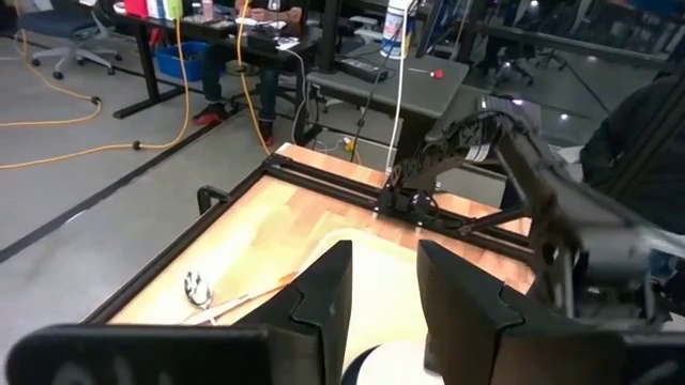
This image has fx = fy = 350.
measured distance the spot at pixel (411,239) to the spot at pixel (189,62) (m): 2.87
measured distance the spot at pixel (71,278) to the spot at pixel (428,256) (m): 1.97
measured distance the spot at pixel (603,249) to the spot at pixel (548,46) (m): 3.73
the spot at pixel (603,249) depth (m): 0.27
